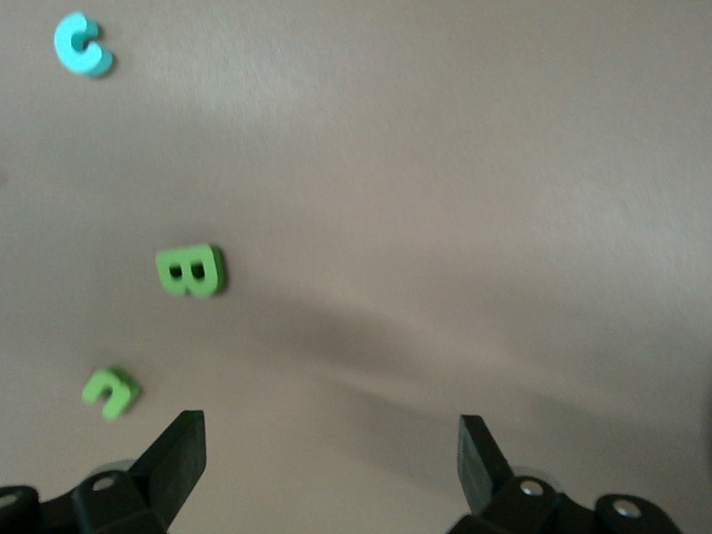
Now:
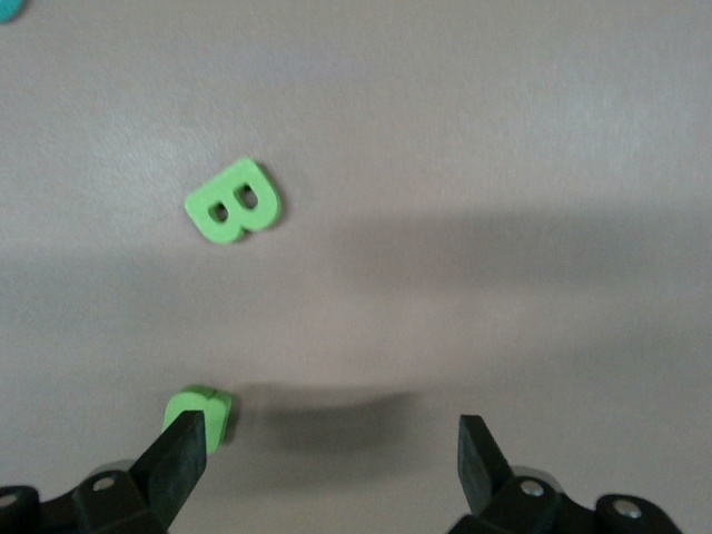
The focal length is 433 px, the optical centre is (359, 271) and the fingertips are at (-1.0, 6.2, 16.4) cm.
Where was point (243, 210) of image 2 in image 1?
[192, 278]
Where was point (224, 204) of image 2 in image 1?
[181, 266]
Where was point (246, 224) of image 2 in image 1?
[192, 288]
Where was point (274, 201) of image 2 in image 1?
[214, 281]
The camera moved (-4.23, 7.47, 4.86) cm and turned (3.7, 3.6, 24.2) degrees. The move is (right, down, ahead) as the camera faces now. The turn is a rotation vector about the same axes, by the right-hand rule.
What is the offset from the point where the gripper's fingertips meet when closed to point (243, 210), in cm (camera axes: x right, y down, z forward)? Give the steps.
Match in image 1: (192, 278)
Lens distortion: small
Corrected for the turn = (192, 278) rotated by (-3.7, -3.6, -24.2) degrees = (183, 382)
Shift in y = 382 - 210 = 172 px
Pixels from centre = 382 - 271 = 111 px
Depth = (focal length * move down - pixels from centre * move ahead) / shift = (433 * 7.47 - 111 * 4.86) / 172 = (3234.51 - 539.46) / 172 = 2695.05 / 172 = 15.7 cm
Right of the camera = (x - centre x) * depth / focal length = (243 - 359) * 15.7 / 433 = -4.2 cm
Down from the camera = (y - centre y) * depth / focal length = (210 - 271) * 15.7 / 433 = -2.2 cm
From the fingertips = (right, down, depth) - fingertips = (-4.2, -2.2, 15.7) - (-1.0, 6.2, 16.4) = (-3.2, -8.4, -0.7) cm
Between the fingers? no
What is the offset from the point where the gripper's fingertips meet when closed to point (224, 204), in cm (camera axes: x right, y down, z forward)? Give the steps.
Match in image 1: (181, 266)
Lens distortion: small
Corrected for the turn = (181, 266) rotated by (-3.7, -3.6, -24.2) degrees = (168, 375)
Shift in y = 375 - 204 = 171 px
Pixels from centre = 375 - 271 = 104 px
Depth = (focal length * move down - pixels from centre * move ahead) / shift = (433 * 7.47 - 104 * 4.86) / 171 = (3234.51 - 505.44) / 171 = 2729.07 / 171 = 16.0 cm
Right of the camera = (x - centre x) * depth / focal length = (224 - 359) * 16.0 / 433 = -5.0 cm
Down from the camera = (y - centre y) * depth / focal length = (204 - 271) * 16.0 / 433 = -2.5 cm
From the fingertips = (right, down, depth) - fingertips = (-5.0, -2.5, 16.0) - (-1.0, 6.2, 16.4) = (-4.0, -8.7, -0.4) cm
Between the fingers? no
